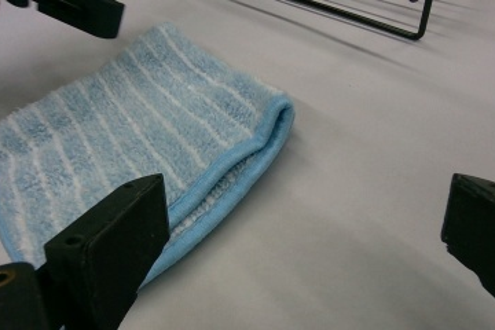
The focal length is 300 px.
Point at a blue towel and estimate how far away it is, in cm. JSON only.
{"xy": [169, 114], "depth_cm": 18.8}
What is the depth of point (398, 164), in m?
0.149
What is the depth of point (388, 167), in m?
0.149
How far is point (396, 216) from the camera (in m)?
0.134
